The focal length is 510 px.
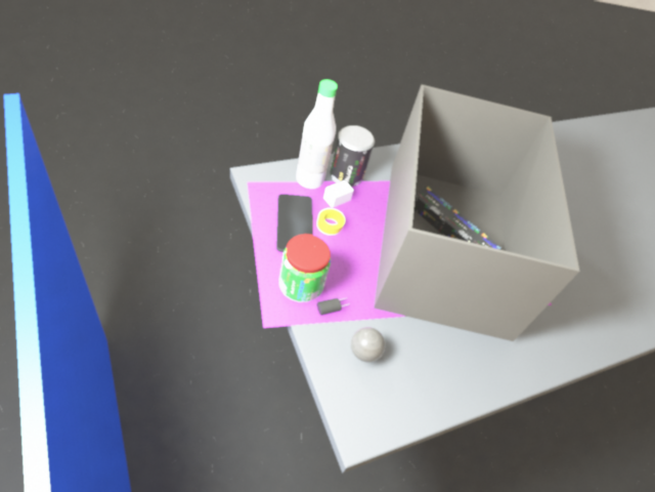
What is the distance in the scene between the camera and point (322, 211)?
101.1 centimetres

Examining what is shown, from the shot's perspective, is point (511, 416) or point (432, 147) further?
point (511, 416)

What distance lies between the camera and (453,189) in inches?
44.91

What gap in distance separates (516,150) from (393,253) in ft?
1.372

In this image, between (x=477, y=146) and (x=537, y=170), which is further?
(x=477, y=146)

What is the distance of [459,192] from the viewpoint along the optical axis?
1137 millimetres

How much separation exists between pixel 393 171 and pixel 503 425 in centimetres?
84.4

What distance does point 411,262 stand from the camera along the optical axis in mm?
798

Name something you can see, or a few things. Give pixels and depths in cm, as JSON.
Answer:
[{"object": "jar", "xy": [304, 268], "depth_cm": 82.0}, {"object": "box", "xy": [448, 218], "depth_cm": 102.9}, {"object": "can", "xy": [351, 155], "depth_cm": 101.9}, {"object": "plug", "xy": [331, 305], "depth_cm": 87.9}]

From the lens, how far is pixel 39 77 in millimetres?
2047

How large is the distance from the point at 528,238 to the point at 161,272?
109.9cm

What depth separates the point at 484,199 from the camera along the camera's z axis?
44.75 inches

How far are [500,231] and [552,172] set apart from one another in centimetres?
20.1

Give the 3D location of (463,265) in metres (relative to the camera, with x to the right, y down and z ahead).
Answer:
(0.208, 0.031, 0.783)

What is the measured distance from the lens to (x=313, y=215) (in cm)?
102.6

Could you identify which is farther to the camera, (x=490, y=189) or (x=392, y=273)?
(x=490, y=189)

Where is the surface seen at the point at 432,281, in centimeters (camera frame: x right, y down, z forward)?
(17.0, 5.7, 82.5)

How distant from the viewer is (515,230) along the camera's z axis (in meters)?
1.021
